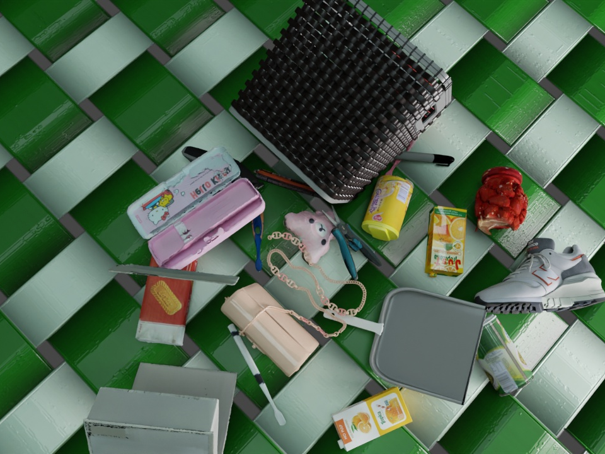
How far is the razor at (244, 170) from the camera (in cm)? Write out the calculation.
Edge pixels: (182, 150), (263, 184)
True span across the view: about 15.7 cm
Span in the image = sqrt((263 - 182)^2 + (184 - 150)^2) = 88 px
Focal length: about 580 px
Distance from the camera = focal length * true span / span in the image = 580 * 15.7 / 88 = 103.5 cm
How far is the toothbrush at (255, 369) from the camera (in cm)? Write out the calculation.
Edge pixels: (230, 324), (284, 424)
True span across the view: about 19.0 cm
Span in the image = sqrt((284 - 230)^2 + (424 - 324)^2) = 114 px
Distance from the camera = focal length * true span / span in the image = 580 * 19.0 / 114 = 96.7 cm
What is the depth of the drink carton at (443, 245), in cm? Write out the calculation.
Edge pixels: (449, 207), (444, 275)
True span across the view: about 12.1 cm
Span in the image = sqrt((449 - 444)^2 + (275 - 207)^2) = 68 px
Distance from the camera = focal length * true span / span in the image = 580 * 12.1 / 68 = 103.2 cm
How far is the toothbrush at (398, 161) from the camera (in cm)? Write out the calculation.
Edge pixels: (413, 140), (387, 175)
True span across the view: about 8.1 cm
Span in the image = sqrt((413 - 387)^2 + (175 - 140)^2) = 44 px
Distance from the camera = focal length * true span / span in the image = 580 * 8.1 / 44 = 106.8 cm
